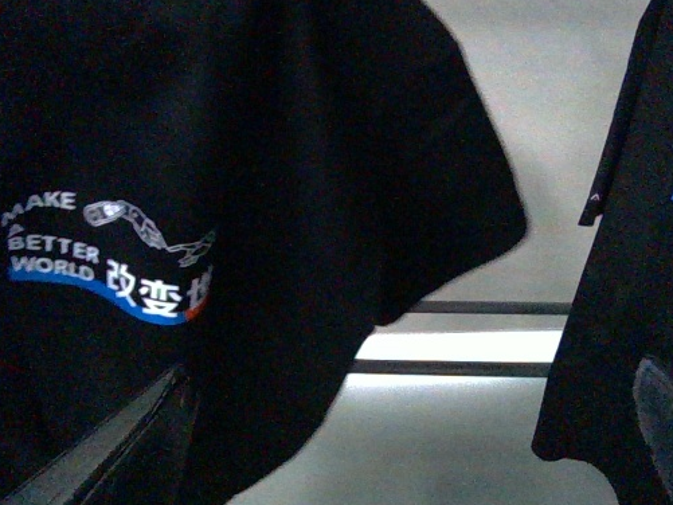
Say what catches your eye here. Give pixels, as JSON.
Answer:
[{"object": "black printed shirt", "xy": [129, 126]}]

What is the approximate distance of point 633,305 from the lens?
2.320 ft

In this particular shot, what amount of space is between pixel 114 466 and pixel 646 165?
0.710 m

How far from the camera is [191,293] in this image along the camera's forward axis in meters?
0.320

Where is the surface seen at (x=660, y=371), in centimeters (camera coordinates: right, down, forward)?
(5.5, 2.0, 8.8)

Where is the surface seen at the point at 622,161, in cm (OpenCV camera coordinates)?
(36.2, -11.5, 66.0)

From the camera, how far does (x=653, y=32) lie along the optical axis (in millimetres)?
590

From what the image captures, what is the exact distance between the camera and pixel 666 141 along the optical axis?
2.005 ft

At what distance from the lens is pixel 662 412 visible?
8.7 cm

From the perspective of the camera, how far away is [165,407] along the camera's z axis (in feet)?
0.292

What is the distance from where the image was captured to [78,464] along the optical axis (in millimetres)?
73

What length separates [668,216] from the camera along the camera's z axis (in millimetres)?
624
